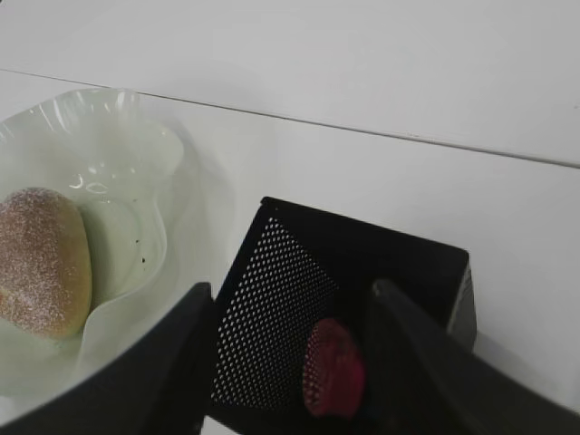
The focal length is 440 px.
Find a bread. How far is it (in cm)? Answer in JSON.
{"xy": [41, 258], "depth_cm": 26.7}
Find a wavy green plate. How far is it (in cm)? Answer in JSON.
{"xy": [119, 127], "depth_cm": 33.1}
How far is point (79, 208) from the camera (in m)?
0.351
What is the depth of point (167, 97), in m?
0.384
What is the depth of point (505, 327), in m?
0.210
